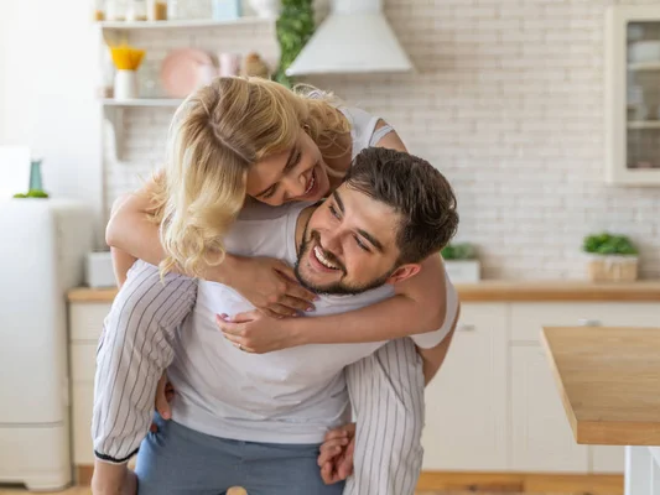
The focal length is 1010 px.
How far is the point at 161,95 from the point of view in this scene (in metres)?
4.93

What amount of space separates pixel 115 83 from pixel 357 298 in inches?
121

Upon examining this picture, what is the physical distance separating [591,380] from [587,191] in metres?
2.87

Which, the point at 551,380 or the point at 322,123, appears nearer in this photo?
the point at 322,123

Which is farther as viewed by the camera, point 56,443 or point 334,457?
point 56,443

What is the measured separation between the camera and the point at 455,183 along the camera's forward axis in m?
4.92

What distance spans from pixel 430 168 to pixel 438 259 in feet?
0.95

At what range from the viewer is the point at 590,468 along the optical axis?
440cm

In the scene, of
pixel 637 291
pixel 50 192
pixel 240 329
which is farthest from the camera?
pixel 50 192

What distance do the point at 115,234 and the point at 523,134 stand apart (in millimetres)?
3113

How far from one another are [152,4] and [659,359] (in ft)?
10.7

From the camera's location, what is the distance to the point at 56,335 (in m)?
4.47

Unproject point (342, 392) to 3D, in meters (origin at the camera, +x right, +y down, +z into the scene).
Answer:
(0.03, 0.33, 2.33)

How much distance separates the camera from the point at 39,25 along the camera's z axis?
16.6 ft

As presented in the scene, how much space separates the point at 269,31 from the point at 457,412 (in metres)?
2.03

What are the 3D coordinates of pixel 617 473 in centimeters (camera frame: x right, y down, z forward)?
(125, 98, 440)

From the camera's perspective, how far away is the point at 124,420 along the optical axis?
206 centimetres

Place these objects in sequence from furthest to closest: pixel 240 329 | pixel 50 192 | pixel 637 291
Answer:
pixel 50 192 > pixel 637 291 > pixel 240 329

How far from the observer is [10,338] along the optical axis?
447 cm

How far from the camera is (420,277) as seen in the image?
6.60 ft

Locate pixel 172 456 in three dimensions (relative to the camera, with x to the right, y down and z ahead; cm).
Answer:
(-35, 47, 227)

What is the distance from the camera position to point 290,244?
202cm

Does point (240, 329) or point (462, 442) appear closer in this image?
point (240, 329)
